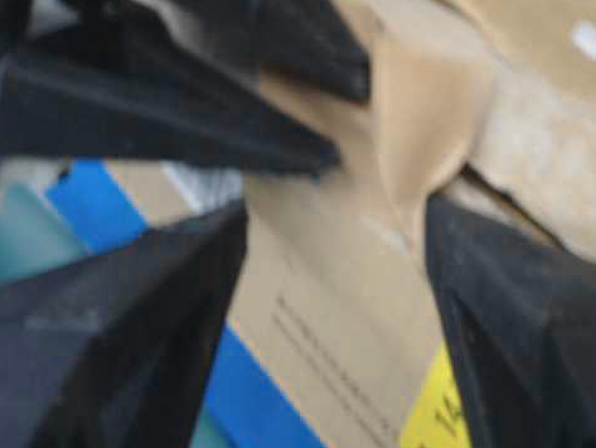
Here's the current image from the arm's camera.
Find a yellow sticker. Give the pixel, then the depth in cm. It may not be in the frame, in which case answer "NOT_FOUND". [441, 428], 18.3 centimeters
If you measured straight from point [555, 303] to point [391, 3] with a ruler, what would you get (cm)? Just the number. 9.9
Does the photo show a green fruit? No
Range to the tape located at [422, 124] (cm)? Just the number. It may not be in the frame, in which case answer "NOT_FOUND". 16.1
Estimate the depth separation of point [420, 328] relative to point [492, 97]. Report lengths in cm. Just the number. 3.1
